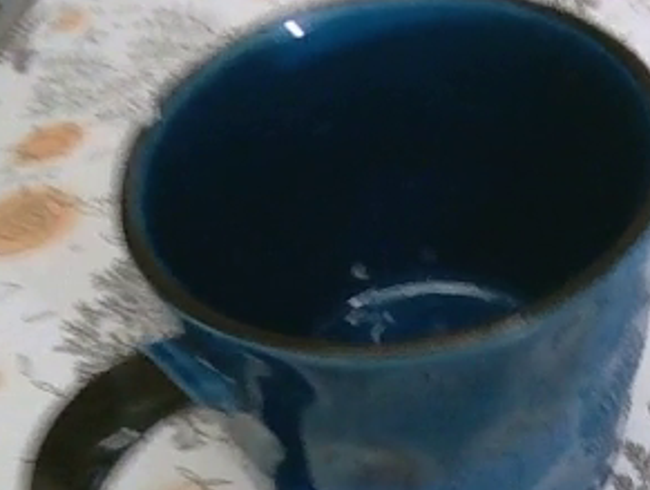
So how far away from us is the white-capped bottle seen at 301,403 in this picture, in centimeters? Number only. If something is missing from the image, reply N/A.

N/A

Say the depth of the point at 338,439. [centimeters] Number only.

12.5

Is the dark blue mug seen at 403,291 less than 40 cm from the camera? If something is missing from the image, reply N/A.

yes

